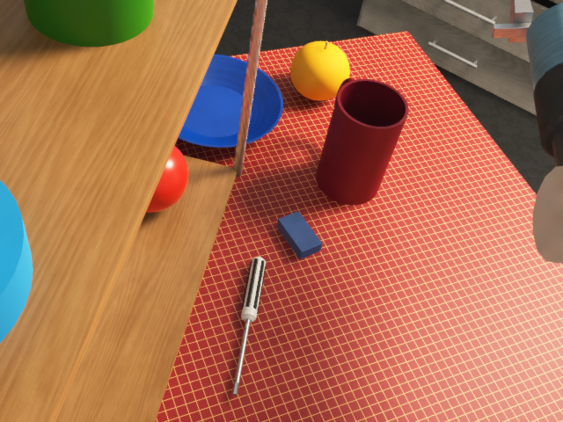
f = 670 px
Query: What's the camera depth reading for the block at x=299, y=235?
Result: approx. 654mm
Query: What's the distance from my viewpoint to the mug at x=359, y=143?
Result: approx. 637mm
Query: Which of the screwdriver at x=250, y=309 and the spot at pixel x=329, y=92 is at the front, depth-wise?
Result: the screwdriver at x=250, y=309
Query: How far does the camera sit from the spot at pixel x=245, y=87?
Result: approx. 613mm
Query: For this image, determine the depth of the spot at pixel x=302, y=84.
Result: approx. 768mm
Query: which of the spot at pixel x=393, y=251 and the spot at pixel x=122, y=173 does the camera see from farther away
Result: the spot at pixel x=393, y=251
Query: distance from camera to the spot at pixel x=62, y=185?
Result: approx. 298mm
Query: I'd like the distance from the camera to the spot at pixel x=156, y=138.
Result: approx. 325mm
